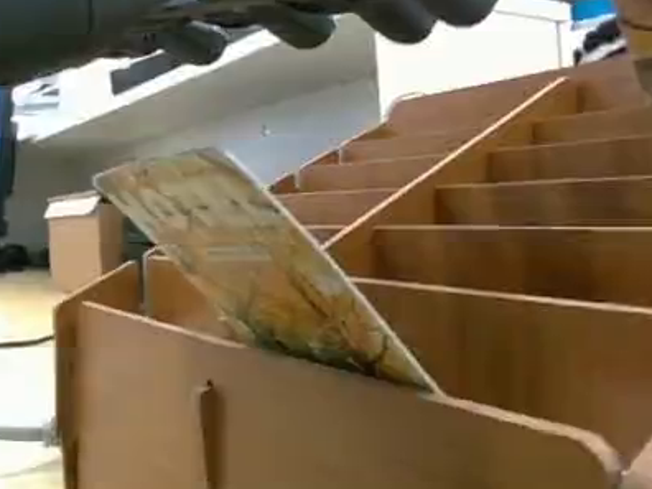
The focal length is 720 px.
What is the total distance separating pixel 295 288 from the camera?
0.112 m

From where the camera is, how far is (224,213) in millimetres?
106

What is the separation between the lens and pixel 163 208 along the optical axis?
120 millimetres

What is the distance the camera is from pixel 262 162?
33.60 inches

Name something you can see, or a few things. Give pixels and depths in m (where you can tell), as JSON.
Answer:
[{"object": "organizer", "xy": [591, 290]}, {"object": "patterned card", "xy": [262, 264], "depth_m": 0.113}]

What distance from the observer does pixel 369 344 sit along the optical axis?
11.1 centimetres

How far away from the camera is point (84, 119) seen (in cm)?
96.8

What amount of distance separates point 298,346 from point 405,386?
0.026m

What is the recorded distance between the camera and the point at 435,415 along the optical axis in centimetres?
10.6

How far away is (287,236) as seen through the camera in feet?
0.325

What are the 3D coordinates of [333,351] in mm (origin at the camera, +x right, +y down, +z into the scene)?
(1, 18, 123)

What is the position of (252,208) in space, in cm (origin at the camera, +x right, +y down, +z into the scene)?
(-1.0, -0.5, 9.9)
